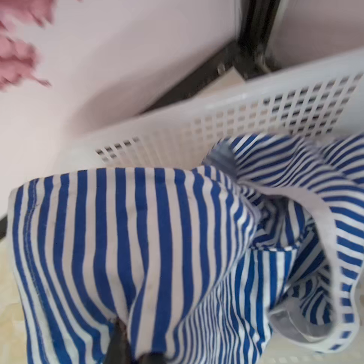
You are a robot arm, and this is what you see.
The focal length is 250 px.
How far is the surface at <287, 355> from where the picture was taken?
Options: 136 cm | 29 cm | 63 cm
Answer: 29 cm
What depth would a depth sensor at the camera report for the surface at <342, 203>?
Options: 69 cm | 35 cm | 18 cm
Answer: 18 cm
How far is the surface at <287, 355> away from the surface at <342, 203>?
Options: 20 cm | 34 cm
Answer: 20 cm
From this vantage point, how far off is the surface at <242, 99>?
Options: 27 cm | 13 cm
Answer: 27 cm
If I'm looking through this camera, how far away is the surface at <4, 317>?
Options: 116 cm | 33 cm | 62 cm
Answer: 33 cm
How far is the surface at <6, 39> from me, looking through this camera?
Options: 12 cm | 22 cm | 38 cm | 7 cm
Answer: 22 cm
